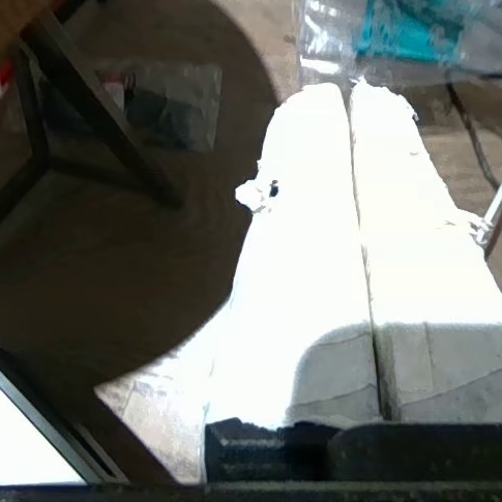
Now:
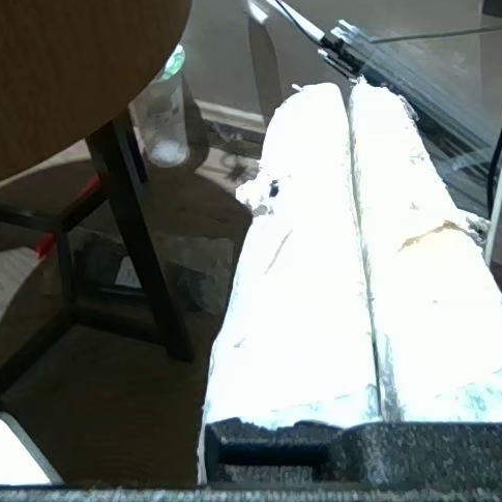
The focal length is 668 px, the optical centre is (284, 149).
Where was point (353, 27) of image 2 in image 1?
out of view
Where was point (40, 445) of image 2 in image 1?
[27, 296]
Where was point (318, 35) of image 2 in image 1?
out of view
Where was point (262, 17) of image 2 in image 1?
out of view
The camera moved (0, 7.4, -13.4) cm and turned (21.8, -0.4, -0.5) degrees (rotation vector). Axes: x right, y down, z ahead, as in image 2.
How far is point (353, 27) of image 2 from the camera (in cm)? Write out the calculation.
Match in image 1: out of view, so can't triangulate
Depth by eye ≈ 71.4 cm
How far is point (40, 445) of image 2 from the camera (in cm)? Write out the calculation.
Match in image 1: (27, 296)
Lens distortion: small
Without the rotation = (27, 296) rotated by (-21.8, 0.4, 0.5) degrees = (-16, 599)
Disparity in y = 599 − 445 = 154 px
Pixels from centre = 599 − 149 = 450 px
Depth = (focal length × move down − pixels from centre × move ahead) ÷ disparity = (668 × 7.4 − 450 × (-13.4)) ÷ 154 = (4943.2 − (-6030)) ÷ 154 = 10973.2 ÷ 154 = 71.3 cm
